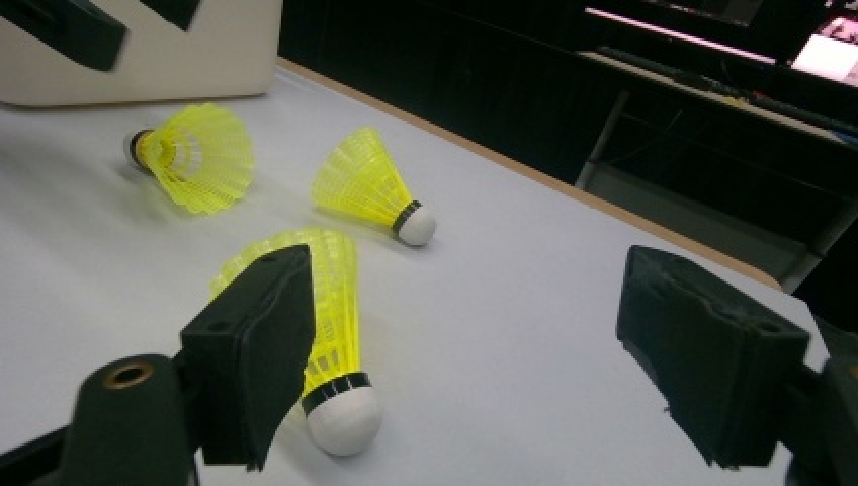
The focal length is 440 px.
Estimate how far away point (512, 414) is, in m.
0.200
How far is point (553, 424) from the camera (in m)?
0.200
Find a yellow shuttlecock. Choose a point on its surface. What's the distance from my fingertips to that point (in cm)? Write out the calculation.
Where the fingertips would meet: at (462, 268), depth ~ 11.2 cm
Yellow shuttlecock: at (195, 152), depth ~ 28.1 cm
Ahead = object depth - fingertip depth = 28.1 - 11.2 = 16.9 cm
Right of the fingertips ~ -15.8 cm
Down from the fingertips ~ -6.4 cm
Total distance = sqrt(ahead**2 + right**2 + down**2) = sqrt(16.9**2 + (-15.8)**2 + (-6.4)**2) = 24.0 cm
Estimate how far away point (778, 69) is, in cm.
130.0
